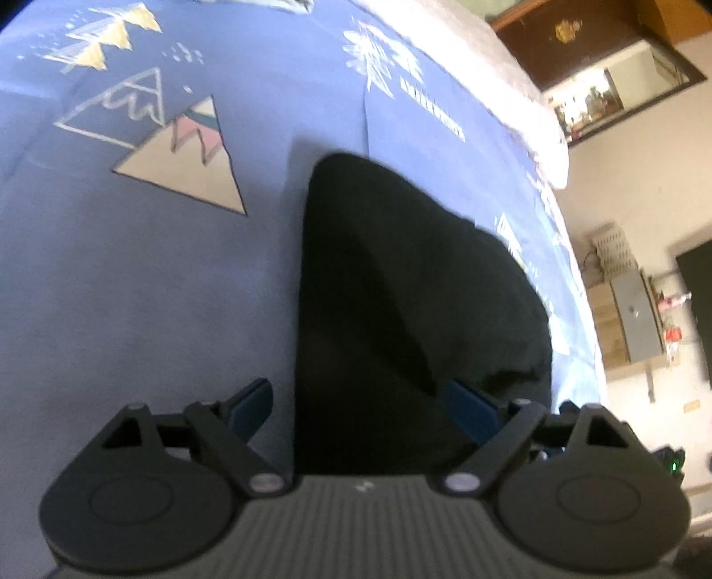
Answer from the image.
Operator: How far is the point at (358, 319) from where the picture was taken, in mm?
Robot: 180mm
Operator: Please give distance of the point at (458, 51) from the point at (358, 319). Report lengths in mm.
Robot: 787mm
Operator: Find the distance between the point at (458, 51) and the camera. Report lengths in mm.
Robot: 603mm
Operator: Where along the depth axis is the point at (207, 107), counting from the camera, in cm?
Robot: 18.8cm
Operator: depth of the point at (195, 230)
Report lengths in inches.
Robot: 6.3in
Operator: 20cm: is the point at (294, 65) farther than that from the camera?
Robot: yes
